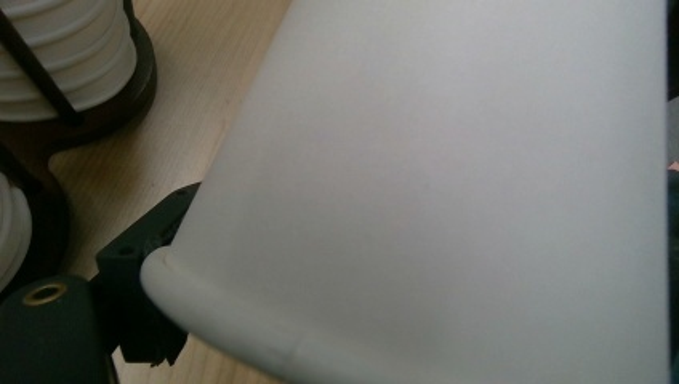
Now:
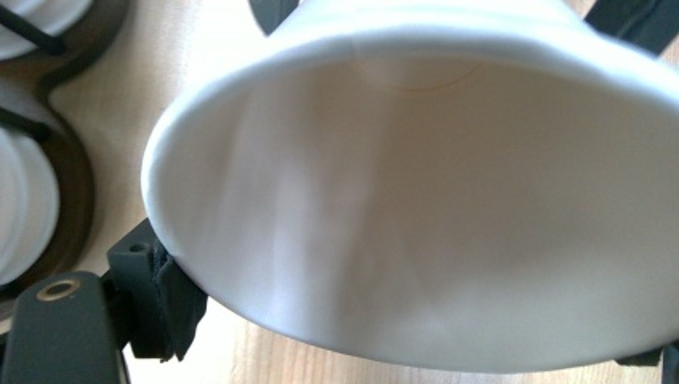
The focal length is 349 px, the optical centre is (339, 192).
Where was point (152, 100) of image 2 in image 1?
[146, 177]
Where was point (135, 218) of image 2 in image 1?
hidden
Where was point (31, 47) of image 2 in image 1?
[54, 116]
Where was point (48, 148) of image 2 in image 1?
[35, 201]
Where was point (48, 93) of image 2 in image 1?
[50, 156]
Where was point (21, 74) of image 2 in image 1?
[35, 136]
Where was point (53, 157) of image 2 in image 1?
[36, 211]
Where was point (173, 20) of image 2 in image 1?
[182, 117]
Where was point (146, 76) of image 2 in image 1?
[146, 156]
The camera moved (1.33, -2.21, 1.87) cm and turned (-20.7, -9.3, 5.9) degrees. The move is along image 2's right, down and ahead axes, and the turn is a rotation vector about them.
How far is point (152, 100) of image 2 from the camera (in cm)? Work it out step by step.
In image 1: (146, 177)
Lens distortion: small
Corrected for the turn = (146, 177) rotated by (20.7, 9.3, -5.9) degrees = (197, 67)
Parallax in x = 197 − 152 = 45 px
Pixels from centre = 197 − 339 = -142 px
Depth = (focal length × move right − pixels from centre × move ahead) ÷ parallax = (349 × 1.33 − (-142) × 1.87) ÷ 45 = (464.17 − (-265.54)) ÷ 45 = 729.71 ÷ 45 = 16.2 cm
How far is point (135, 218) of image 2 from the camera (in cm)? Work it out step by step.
In image 1: hidden, so can't triangulate
Depth ≈ 15.8 cm
